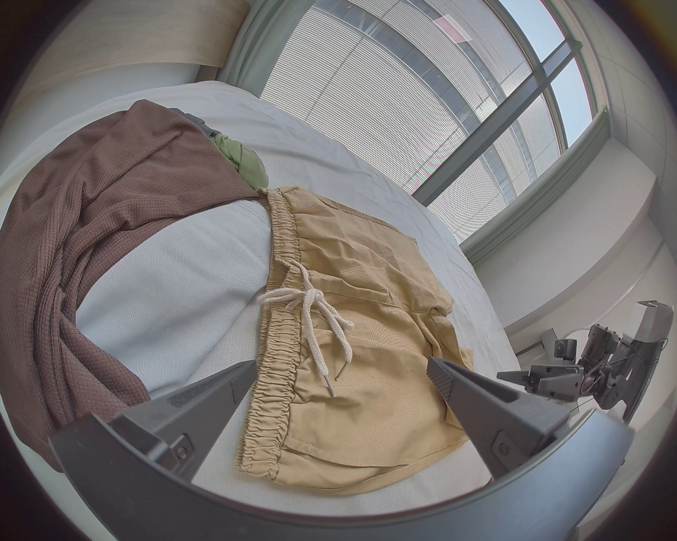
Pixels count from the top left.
**Tell me how far into the scene the spot at [420, 424] sits, measured from the camera. Roughly is fine.**
The photo places the spot at [420, 424] at a depth of 0.17 metres.

**Distance of the spot at [210, 358] from the lens? Roughly is fine.**
In camera coordinates, the spot at [210, 358] has a depth of 0.12 metres.

**How distant is the spot at [486, 254] from the spot at [296, 149]? Roughly is fine.**
The direct distance between the spot at [296, 149] and the spot at [486, 254] works out to 2.06 metres.

**How far away does the spot at [284, 237] sit from the point where this was shot? Roughly is fine.**
The spot at [284, 237] appears at a camera distance of 0.20 metres.

